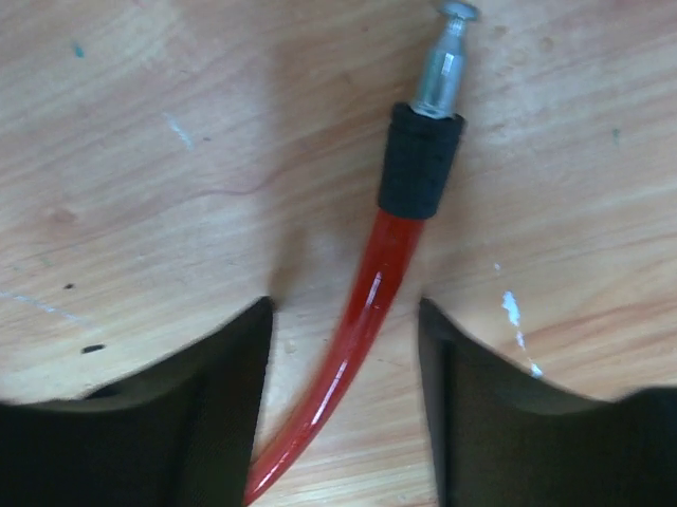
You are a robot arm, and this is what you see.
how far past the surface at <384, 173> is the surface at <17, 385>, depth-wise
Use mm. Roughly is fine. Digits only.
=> 74
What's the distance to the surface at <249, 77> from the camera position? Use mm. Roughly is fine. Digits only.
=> 113
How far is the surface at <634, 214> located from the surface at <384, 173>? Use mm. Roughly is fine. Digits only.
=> 72
